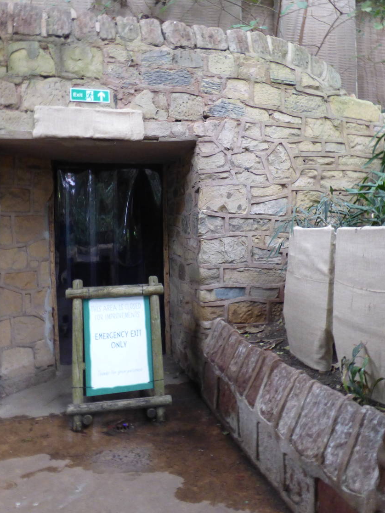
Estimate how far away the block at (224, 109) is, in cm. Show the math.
Edges: (205, 110), (244, 113)
Real size: about 33.7 cm
Size in the image = sqrt((244 - 205)^2 + (113 - 110)^2) = 39 px
Focal length: about 420 px
Depth = focal length * real size / size in the image = 420 * 33.7 / 39 = 362.9 cm
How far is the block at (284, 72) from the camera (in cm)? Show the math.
Edges: (269, 74), (295, 74)
Real size: about 22.6 cm
Size in the image = 295 - 269 = 26 px
Depth = focal length * real size / size in the image = 420 * 22.6 / 26 = 365.1 cm
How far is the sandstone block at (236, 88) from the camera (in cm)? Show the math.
Edges: (222, 92), (249, 91)
Real size: about 22.5 cm
Size in the image = sqrt((249 - 222)^2 + (92 - 91)^2) = 27 px
Depth = focal length * real size / size in the image = 420 * 22.5 / 27 = 350.0 cm
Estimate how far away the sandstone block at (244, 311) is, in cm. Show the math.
Edges: (227, 312), (267, 312)
Real size: about 34.8 cm
Size in the image = 267 - 227 = 40 px
Depth = focal length * real size / size in the image = 420 * 34.8 / 40 = 365.4 cm
